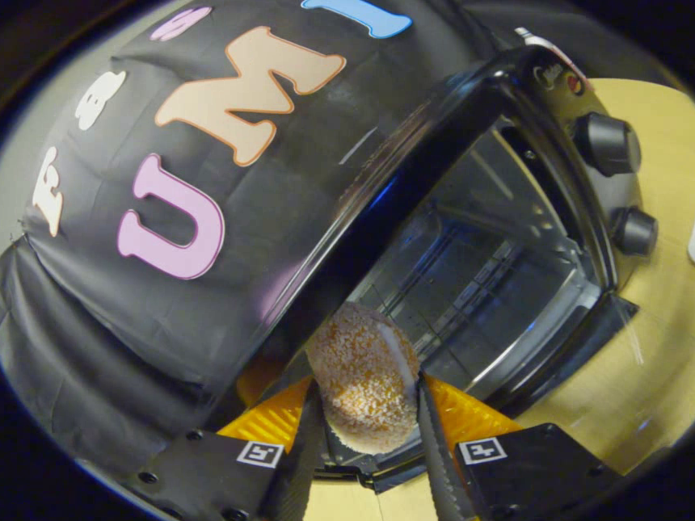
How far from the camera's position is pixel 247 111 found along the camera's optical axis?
0.44 m

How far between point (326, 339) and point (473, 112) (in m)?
0.12

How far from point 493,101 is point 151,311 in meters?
0.84

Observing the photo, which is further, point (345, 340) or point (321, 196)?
point (321, 196)

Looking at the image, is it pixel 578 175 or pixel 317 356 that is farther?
pixel 317 356

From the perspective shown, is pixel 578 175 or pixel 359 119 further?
pixel 359 119

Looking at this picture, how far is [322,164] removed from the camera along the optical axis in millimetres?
516

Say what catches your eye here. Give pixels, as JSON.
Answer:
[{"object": "wooden table", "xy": [665, 362]}]

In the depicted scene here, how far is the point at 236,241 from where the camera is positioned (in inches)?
22.17

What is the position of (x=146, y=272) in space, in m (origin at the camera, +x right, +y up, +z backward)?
(-0.542, -0.026, -0.560)

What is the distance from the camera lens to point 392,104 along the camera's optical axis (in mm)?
477

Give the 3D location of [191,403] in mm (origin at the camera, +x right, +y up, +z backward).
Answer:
(-488, -478, -584)

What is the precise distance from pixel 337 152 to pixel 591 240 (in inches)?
19.88

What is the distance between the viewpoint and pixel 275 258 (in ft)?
1.95

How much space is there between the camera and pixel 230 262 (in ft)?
1.91

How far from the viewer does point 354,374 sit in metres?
0.11

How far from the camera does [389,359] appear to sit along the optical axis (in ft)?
0.37

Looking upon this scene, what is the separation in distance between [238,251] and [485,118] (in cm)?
58.6
